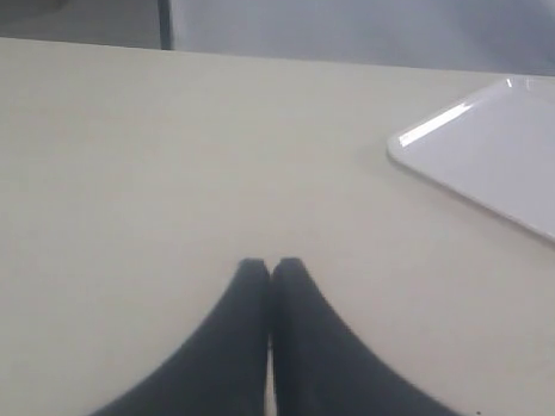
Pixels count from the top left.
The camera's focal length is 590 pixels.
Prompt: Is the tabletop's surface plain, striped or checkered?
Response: plain

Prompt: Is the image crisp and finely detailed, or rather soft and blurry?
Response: soft and blurry

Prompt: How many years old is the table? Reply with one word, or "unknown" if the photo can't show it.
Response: unknown

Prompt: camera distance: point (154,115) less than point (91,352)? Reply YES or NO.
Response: NO.

